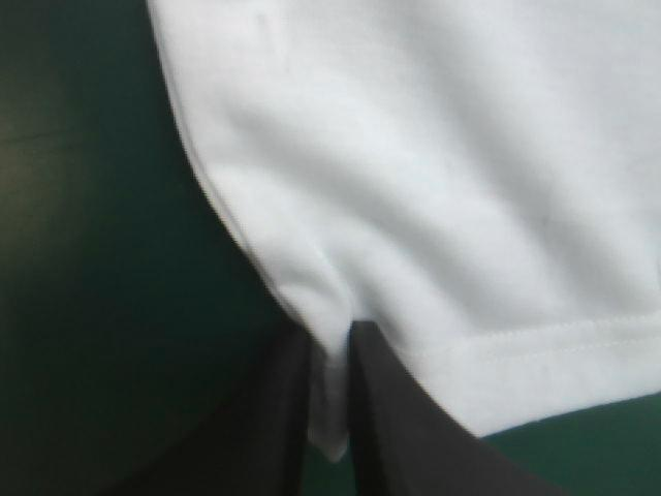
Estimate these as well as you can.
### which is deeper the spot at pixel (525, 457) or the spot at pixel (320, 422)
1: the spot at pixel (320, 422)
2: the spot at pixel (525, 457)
2

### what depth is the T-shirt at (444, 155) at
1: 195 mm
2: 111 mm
2

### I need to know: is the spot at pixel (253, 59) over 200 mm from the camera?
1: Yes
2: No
2

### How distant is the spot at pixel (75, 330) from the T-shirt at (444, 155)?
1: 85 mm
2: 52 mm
1

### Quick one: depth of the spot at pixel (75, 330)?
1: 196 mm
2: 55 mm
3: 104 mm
3

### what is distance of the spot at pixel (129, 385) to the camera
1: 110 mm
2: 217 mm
1

